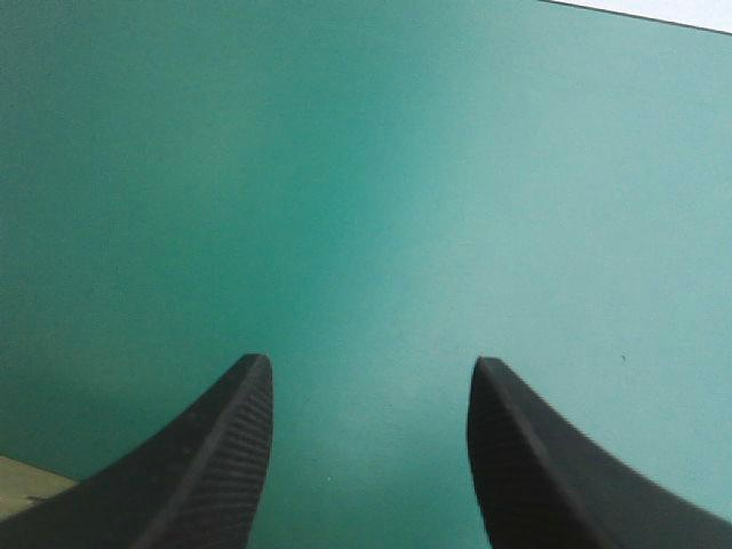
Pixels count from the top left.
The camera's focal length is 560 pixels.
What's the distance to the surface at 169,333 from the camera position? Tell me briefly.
Somewhere near 33.7 cm.
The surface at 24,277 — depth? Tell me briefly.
Looks like 36.5 cm.
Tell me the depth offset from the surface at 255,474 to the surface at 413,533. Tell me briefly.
By about 16.9 cm.
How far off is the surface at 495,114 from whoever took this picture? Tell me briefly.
Somewhere near 34.9 cm.
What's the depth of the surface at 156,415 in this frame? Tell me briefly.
The depth is 32.2 cm.
